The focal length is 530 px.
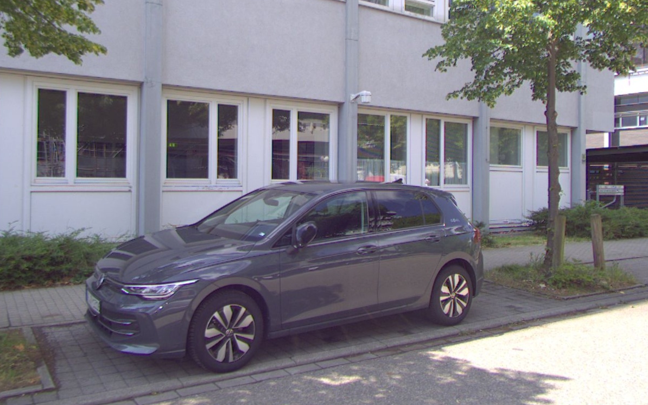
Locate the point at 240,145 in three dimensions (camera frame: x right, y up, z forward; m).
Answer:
(-1.74, 1.14, 10.90)

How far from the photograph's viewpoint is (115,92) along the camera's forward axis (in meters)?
9.38

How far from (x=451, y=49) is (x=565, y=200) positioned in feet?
37.9

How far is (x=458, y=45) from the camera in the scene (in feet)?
25.8

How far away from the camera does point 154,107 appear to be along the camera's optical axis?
31.3ft

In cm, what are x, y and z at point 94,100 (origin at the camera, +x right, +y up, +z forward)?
(-701, 298, 1564)

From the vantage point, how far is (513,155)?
651 inches

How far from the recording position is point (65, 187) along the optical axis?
29.4ft

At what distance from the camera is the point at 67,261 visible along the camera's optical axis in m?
7.16

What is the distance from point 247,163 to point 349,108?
2.74 meters

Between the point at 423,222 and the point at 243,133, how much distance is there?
240 inches

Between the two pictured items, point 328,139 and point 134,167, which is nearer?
point 134,167

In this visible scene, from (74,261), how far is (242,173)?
4.33m

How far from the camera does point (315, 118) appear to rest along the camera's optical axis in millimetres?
12849

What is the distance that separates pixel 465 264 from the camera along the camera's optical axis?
5.97 m

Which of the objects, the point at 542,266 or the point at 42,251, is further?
the point at 542,266

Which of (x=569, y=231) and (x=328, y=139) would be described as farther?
(x=569, y=231)

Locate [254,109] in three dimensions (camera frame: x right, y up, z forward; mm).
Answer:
(-1473, 1873, 11076)

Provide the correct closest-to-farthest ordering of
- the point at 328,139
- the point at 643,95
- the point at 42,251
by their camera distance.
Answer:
the point at 42,251 < the point at 328,139 < the point at 643,95

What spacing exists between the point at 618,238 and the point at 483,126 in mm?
4133

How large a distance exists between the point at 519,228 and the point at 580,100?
5.06 metres

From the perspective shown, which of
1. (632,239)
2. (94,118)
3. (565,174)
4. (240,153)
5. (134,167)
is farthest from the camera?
(565,174)

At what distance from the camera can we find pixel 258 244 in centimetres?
446
